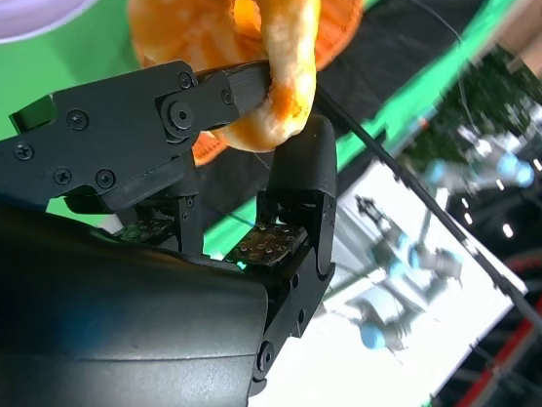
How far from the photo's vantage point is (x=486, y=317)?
2118mm

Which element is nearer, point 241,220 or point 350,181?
point 241,220

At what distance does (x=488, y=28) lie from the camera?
1.209m

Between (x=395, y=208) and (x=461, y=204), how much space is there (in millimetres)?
5047

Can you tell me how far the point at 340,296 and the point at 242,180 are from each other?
2.645ft

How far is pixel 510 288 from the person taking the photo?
892 mm

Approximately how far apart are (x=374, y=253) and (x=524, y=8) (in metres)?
1.630

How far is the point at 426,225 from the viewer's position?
176.8 centimetres

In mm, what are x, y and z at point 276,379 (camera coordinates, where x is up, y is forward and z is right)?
(-944, 2049, 29)

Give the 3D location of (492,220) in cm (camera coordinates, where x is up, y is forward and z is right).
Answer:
(-28.6, 648.7, 383.9)

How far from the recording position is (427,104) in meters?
1.604

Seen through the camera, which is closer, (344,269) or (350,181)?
(350,181)

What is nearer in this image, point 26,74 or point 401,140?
point 26,74

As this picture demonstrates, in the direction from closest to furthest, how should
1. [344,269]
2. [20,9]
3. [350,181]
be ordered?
[20,9], [350,181], [344,269]

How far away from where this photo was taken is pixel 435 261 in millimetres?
1772

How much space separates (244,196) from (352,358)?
1496 mm

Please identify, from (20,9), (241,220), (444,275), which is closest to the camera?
(20,9)

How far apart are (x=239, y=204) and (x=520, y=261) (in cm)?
610.2

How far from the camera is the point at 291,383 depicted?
6.715 feet

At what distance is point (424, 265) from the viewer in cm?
178.0

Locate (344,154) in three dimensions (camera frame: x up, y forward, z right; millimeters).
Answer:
(141, 1091, 212)

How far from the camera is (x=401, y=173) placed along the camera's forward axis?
936mm

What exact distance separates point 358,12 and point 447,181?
1.375 m
